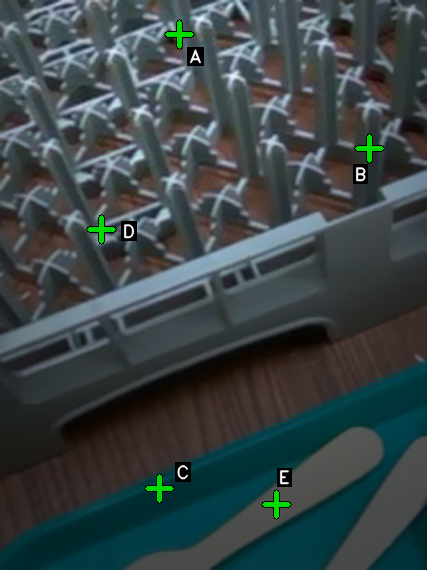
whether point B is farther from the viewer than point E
yes
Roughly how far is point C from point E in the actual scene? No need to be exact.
6 cm
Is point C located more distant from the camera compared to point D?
no
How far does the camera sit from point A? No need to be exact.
51 cm
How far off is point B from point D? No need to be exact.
17 cm
